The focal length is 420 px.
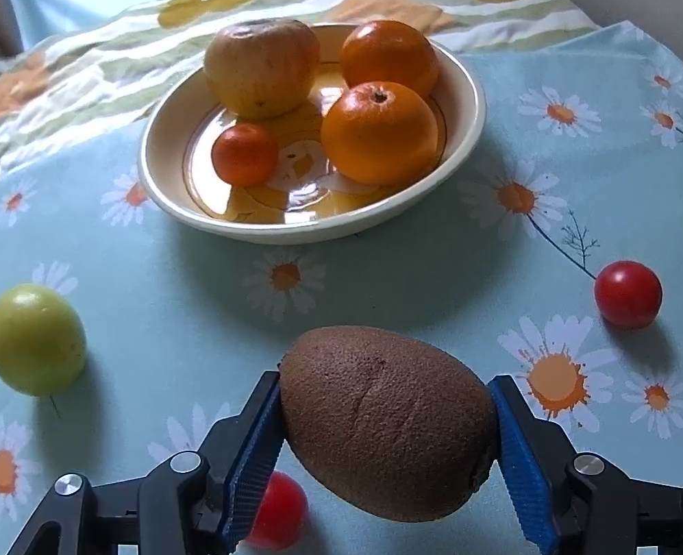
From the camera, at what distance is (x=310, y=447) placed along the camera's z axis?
10.0cm

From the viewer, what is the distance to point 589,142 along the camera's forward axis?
0.233 metres

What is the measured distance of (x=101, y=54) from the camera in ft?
2.515

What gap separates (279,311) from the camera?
0.633 feet

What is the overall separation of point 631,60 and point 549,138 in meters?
0.189

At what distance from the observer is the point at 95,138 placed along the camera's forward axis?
0.296 m

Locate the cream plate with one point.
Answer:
(462,129)

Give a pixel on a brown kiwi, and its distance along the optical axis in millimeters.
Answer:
[390,424], 92 millimeters

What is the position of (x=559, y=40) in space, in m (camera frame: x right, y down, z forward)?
(0.369, -0.417, 0.580)

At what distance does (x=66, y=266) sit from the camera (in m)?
0.225

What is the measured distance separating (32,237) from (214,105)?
16.5 centimetres

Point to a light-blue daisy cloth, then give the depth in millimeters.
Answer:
(393, 278), 195 millimeters

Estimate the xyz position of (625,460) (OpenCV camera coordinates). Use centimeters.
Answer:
(11.6, 7.8, 13.5)

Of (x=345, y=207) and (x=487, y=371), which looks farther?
(x=345, y=207)

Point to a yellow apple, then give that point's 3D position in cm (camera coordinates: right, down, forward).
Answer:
[262,67], at (-4.7, -11.7, 21.3)

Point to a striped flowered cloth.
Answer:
[49,60]

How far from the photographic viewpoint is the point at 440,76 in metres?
0.239

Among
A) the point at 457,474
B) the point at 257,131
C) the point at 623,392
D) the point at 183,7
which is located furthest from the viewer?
the point at 183,7

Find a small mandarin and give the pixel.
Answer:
(244,153)

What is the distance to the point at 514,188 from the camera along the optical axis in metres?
0.217

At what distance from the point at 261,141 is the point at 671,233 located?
23.6cm

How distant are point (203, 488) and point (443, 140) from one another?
211mm

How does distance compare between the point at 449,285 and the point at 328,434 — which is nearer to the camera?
the point at 328,434
